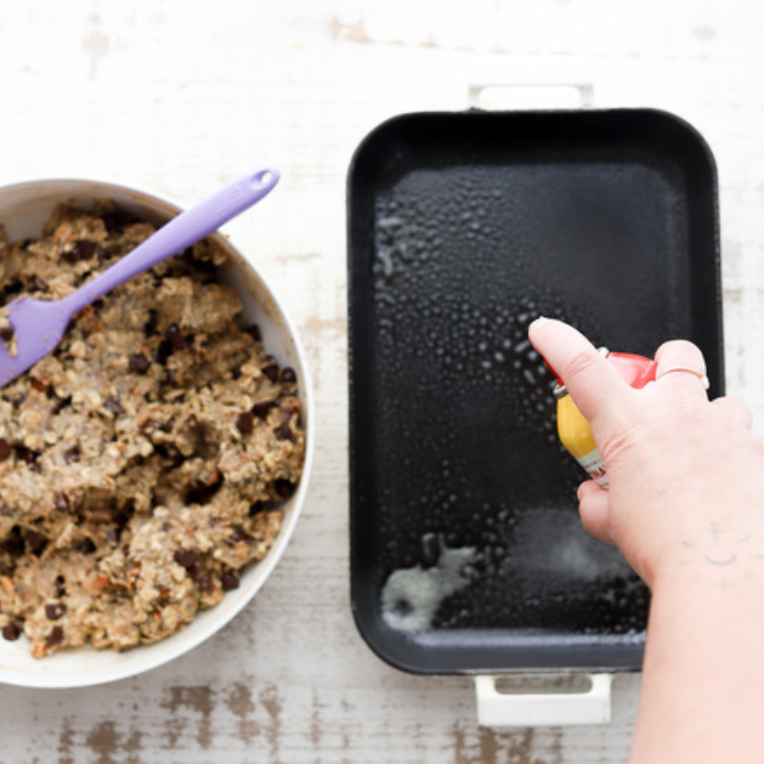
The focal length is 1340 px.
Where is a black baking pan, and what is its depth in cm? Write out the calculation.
Position in the image: (484, 377)
Edge pixels: (457, 670), (552, 115)
Size in the image = √((552 − 457)² + (670 − 115)²) = 563 px
Real size ≈ 31.9 cm
Depth = focal length × real size ÷ size in the image = 1340 × 31.9 ÷ 563 = 75.9 cm
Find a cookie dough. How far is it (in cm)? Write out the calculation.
Position in the image: (107, 442)
Edge pixels: (89, 644), (124, 215)
Size in the image = √((124 − 89)² + (644 − 215)²) = 430 px
Real size ≈ 22.8 cm
Depth = focal length × real size ÷ size in the image = 1340 × 22.8 ÷ 430 = 71.1 cm
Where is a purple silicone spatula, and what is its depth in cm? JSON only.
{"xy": [58, 314], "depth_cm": 69.4}
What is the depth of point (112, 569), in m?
0.697
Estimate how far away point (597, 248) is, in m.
0.763
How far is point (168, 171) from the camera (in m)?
0.782
